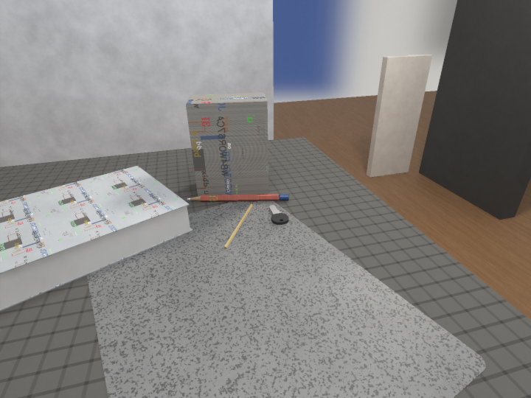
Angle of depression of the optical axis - 28 deg
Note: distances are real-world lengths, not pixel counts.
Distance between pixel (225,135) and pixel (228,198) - 7cm
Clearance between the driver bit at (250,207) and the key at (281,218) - 2cm
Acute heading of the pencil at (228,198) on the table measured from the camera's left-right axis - 0 deg
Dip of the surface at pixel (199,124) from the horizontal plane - 90 deg
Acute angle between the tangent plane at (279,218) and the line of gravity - 88 deg
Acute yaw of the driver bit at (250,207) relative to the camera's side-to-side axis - 75 deg
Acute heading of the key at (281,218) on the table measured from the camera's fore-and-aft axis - 15 deg
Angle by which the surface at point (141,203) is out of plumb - 90 deg
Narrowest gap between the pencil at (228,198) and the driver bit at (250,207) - 1cm
